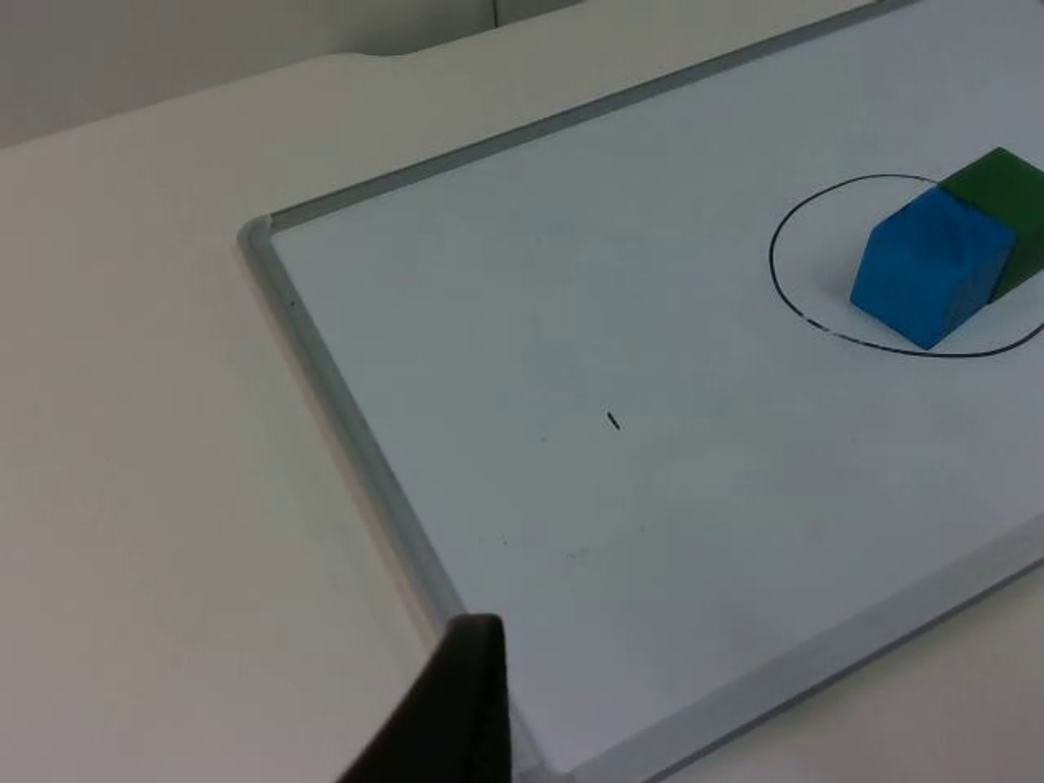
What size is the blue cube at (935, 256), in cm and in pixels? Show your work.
True size: about 6.8 cm
Endpoints: (895, 329), (966, 204)
Size in pixels = sqrt((966 - 895)^2 + (329 - 204)^2) = 144 px
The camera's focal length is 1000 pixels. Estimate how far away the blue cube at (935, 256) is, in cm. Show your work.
Distance = focal length * true size / size in pixels = 1000 * 6.8 / 144 = 47.2 cm
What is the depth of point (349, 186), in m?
0.617
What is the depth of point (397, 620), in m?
0.425
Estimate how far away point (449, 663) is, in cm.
10.4
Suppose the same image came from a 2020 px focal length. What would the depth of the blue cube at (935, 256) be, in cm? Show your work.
Distance = focal length * true size / size in pixels = 2020 * 6.8 / 144 = 95.4 cm
